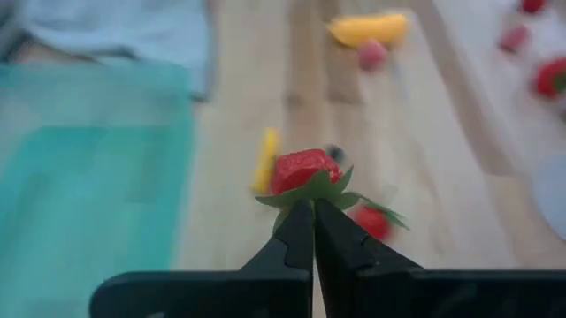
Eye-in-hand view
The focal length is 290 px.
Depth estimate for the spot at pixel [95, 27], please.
roughly 13.6 in
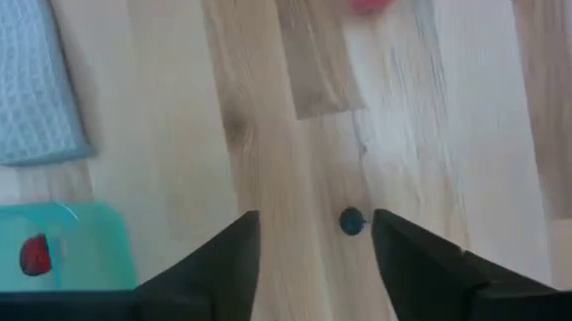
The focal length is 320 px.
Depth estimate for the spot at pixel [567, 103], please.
roughly 7.3 in
